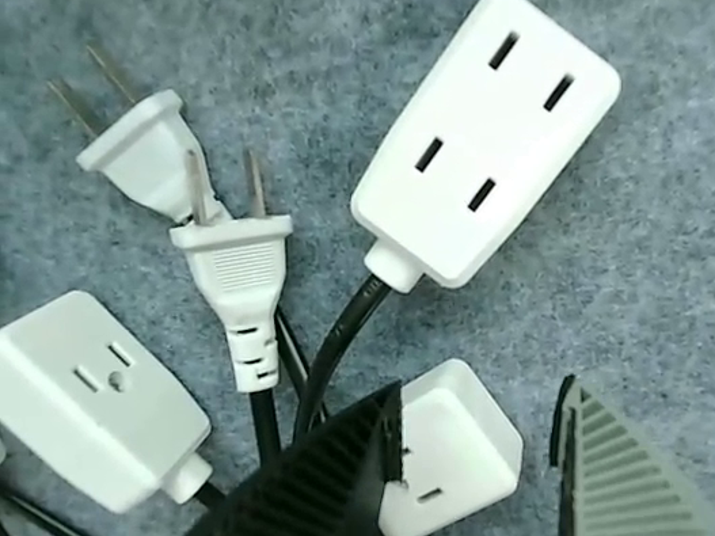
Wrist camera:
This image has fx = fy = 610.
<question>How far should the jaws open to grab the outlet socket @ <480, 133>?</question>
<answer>I'd say 2.9 centimeters.</answer>
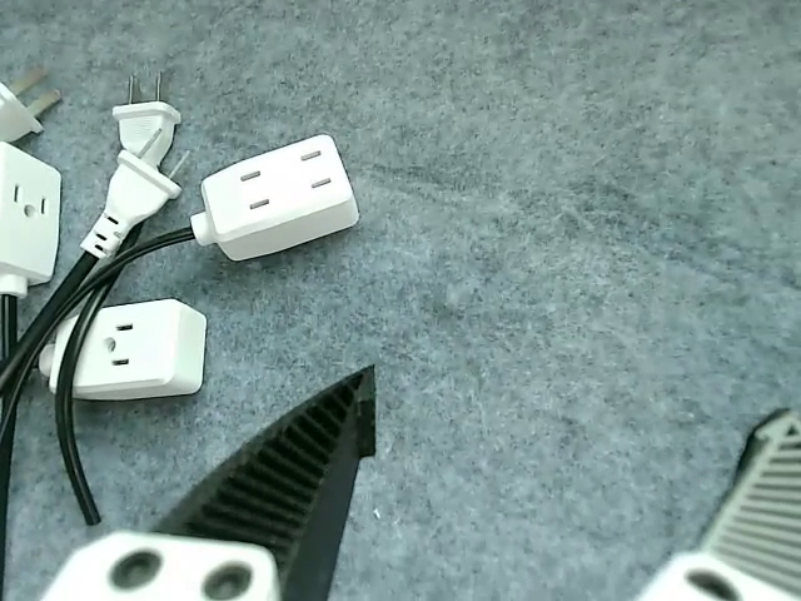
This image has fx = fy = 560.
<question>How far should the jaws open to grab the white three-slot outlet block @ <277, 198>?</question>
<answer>I'd say 3.3 centimeters.</answer>
